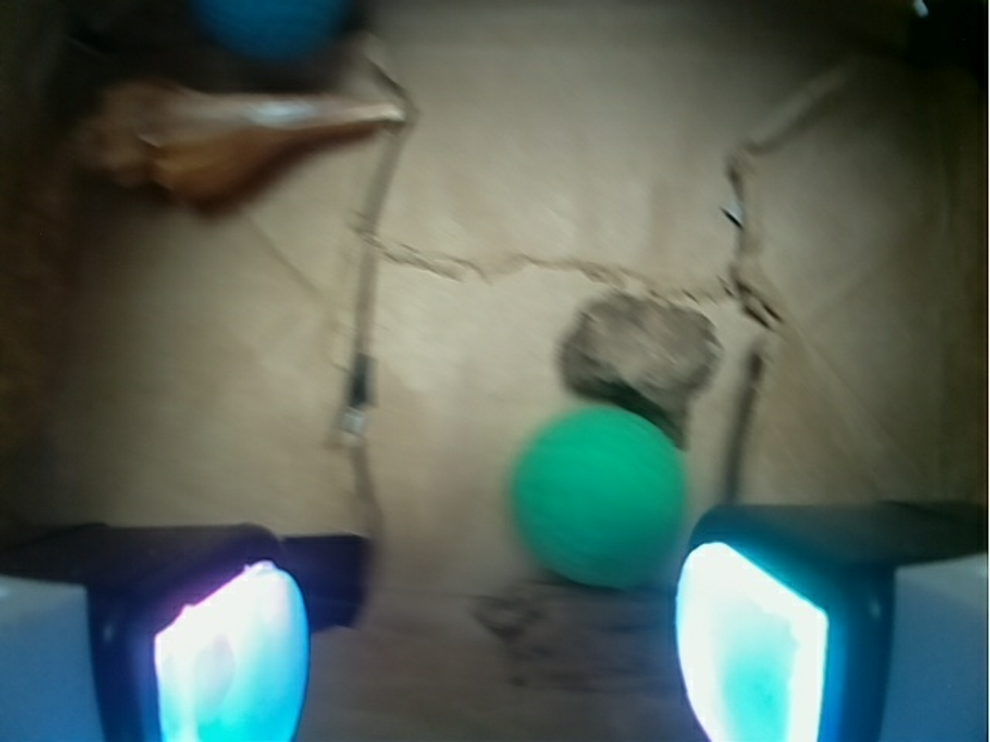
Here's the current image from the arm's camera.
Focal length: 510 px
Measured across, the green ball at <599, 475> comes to 3.8 centimeters.
